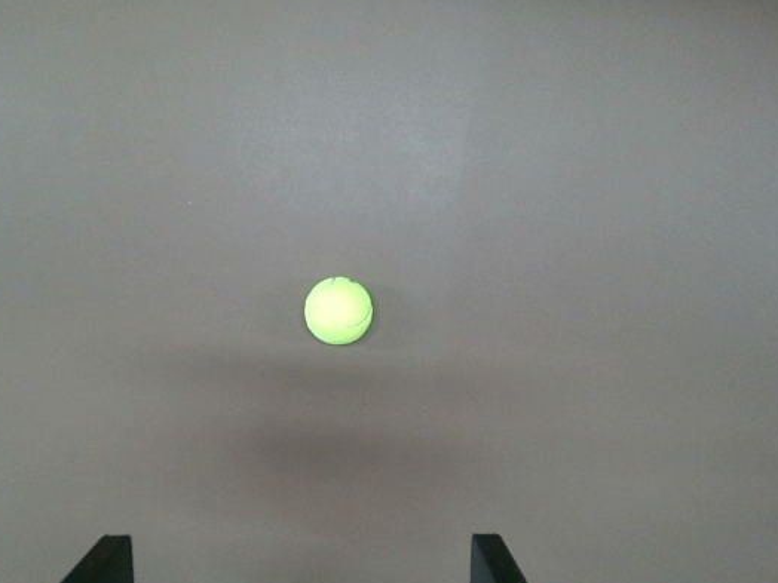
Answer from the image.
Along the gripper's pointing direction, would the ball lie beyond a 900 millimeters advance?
no

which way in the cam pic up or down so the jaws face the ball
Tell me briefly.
Up in the wrist-cam view.

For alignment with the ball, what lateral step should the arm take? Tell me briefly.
Looks like 9 millimeters right.

